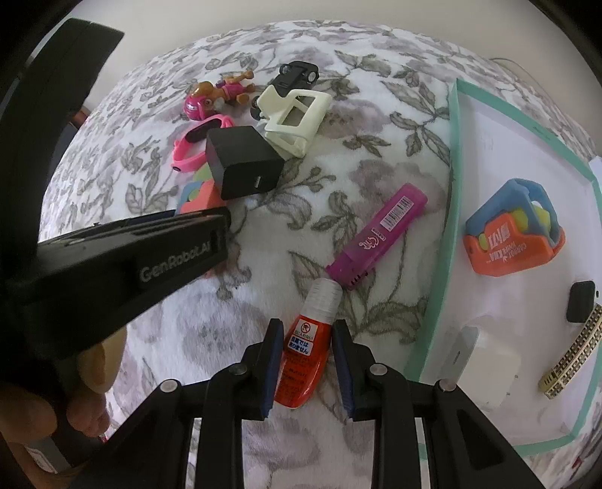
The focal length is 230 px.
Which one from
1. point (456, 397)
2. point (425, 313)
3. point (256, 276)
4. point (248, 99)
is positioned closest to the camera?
point (456, 397)

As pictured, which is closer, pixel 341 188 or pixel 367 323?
pixel 367 323

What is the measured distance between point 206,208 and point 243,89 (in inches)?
5.88

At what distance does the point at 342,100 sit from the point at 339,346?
0.661 ft

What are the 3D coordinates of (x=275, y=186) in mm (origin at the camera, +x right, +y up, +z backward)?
(-21, 56, -158)

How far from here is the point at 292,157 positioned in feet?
0.538

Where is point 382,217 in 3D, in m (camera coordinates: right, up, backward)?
(0.047, 0.029, -0.133)

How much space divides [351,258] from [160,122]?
292 mm

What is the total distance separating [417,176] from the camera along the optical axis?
145 mm

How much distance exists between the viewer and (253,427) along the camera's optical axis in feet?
0.411

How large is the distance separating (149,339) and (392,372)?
7.02 inches

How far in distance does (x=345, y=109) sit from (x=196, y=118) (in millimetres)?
140

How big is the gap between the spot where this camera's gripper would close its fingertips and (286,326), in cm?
1.6

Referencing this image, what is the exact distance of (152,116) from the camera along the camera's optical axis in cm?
22.7

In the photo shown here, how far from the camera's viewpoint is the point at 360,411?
0.211 feet

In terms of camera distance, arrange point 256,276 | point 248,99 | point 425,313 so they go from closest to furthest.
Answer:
1. point 425,313
2. point 256,276
3. point 248,99

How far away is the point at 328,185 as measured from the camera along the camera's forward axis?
6.06 inches

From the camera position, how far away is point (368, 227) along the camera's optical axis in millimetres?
134

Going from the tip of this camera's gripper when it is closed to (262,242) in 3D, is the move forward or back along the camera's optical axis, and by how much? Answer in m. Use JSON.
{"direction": "forward", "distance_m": 0.023}

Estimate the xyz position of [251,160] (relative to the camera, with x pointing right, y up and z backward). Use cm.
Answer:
(-3.2, 6.1, -12.4)

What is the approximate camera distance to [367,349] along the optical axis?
96 mm

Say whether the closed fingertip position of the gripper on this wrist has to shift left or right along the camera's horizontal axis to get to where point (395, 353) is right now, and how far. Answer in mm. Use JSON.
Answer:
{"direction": "right", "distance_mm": 53}

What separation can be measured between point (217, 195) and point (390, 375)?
144mm

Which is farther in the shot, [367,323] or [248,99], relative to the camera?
[248,99]

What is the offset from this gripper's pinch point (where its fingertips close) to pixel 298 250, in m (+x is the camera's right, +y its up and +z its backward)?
(-0.005, 0.046, -0.018)

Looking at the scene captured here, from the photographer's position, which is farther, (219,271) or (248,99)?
(248,99)

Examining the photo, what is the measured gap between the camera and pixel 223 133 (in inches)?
5.12
